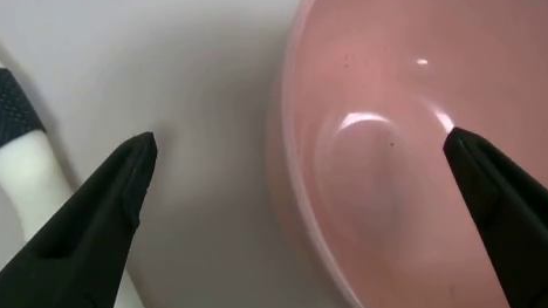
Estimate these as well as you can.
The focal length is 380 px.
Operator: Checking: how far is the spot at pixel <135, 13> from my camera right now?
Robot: Roughly 163 millimetres from the viewpoint.
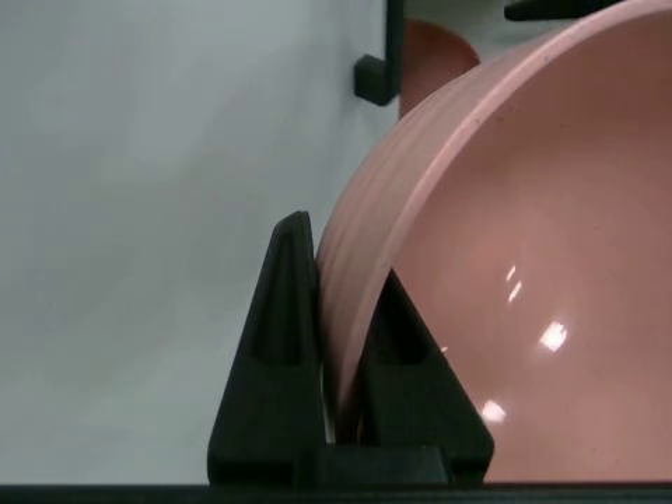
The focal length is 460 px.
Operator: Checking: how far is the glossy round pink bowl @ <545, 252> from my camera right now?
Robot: Roughly 162 millimetres from the viewpoint.
